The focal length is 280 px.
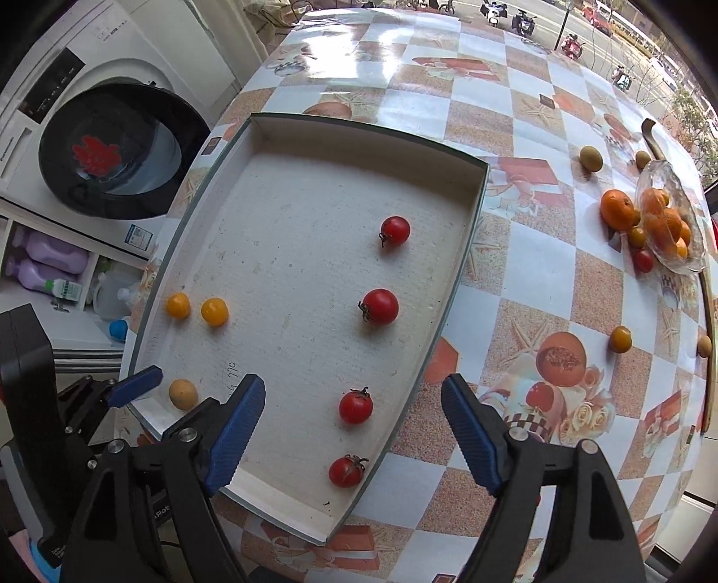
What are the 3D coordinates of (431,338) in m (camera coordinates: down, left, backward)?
(0.018, -0.045, -0.152)

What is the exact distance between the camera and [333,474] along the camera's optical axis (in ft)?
0.514

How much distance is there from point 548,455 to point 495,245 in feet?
0.518

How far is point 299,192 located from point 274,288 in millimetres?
80

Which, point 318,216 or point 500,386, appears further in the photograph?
point 318,216

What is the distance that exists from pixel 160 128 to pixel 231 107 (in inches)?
26.22

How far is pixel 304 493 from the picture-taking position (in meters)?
0.172

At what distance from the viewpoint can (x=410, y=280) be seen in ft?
0.604

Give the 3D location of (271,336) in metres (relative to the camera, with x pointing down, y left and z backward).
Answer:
(0.021, 0.058, -0.191)

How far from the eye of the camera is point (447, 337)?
178 mm

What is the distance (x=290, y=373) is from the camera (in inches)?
7.30

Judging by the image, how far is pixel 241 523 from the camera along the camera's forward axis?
17.2 centimetres

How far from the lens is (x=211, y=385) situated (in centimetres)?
19.4

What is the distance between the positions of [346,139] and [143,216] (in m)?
0.775

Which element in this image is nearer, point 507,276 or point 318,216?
point 507,276

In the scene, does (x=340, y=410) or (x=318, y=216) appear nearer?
(x=340, y=410)

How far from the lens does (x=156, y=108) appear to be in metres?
0.302

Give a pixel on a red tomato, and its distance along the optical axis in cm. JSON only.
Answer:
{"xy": [356, 407], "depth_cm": 16.3}
